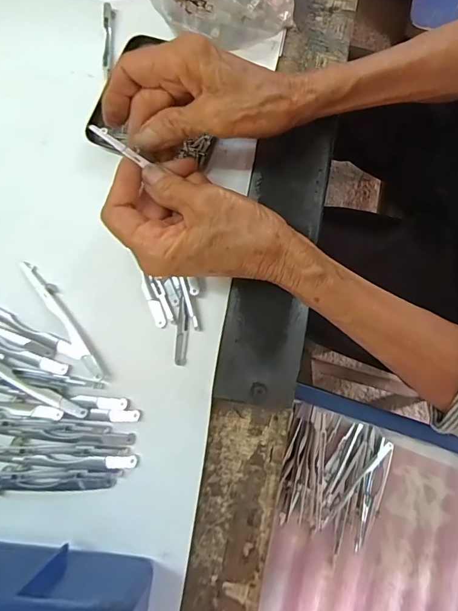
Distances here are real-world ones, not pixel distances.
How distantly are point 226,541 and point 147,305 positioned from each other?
0.507 feet

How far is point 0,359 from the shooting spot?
1.091 feet

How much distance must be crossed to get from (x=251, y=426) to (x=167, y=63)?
0.770 ft

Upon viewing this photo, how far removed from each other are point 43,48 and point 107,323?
23.5cm

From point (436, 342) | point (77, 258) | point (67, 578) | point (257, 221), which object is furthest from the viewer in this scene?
point (77, 258)

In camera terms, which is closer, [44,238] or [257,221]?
[257,221]

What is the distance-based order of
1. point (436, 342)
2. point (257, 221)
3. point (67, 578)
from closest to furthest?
point (257, 221) → point (436, 342) → point (67, 578)

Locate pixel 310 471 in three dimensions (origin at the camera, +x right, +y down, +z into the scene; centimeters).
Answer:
(8.9, 14.9, 45.6)

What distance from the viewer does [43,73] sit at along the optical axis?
339 millimetres

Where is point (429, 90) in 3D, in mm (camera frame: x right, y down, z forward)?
(145, -156, 247)

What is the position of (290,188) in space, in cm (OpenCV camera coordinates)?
(4.6, -8.8, 28.5)

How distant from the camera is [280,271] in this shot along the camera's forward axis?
0.774ft

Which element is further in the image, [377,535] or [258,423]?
[377,535]

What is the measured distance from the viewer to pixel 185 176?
0.259m

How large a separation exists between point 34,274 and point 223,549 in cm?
22.1

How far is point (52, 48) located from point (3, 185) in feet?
0.392

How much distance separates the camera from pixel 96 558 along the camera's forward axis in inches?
12.41

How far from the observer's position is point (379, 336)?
0.244m

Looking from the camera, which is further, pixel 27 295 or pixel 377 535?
pixel 377 535

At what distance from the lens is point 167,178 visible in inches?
9.69

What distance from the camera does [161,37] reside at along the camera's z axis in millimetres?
298

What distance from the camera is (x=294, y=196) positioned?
0.284 meters

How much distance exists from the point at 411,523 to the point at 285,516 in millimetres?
127
